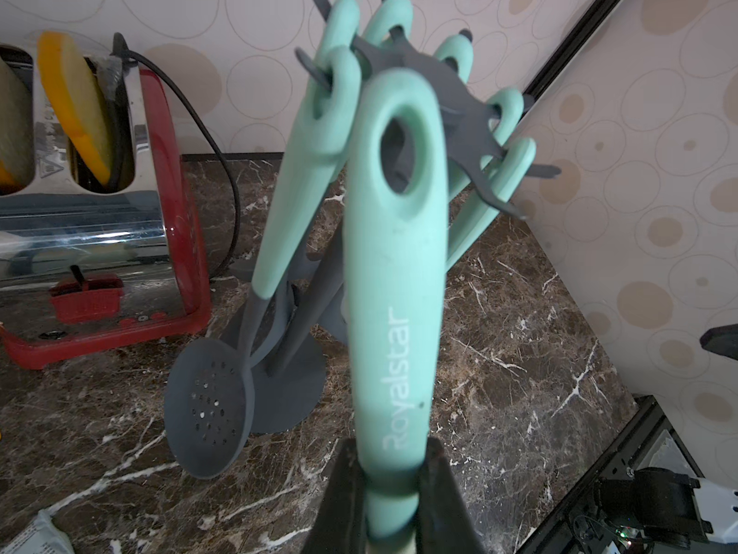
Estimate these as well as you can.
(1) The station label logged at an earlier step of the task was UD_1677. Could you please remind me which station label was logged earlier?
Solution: The station label logged earlier was UD_1677.
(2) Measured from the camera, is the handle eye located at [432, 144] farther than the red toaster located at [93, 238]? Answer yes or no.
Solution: No
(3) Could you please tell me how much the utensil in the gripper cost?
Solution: Sorry, the photo can't tell its price.
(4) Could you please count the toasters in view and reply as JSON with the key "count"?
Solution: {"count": 1}
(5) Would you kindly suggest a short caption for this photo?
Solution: Kitchen utensils hanging above a marbled counter
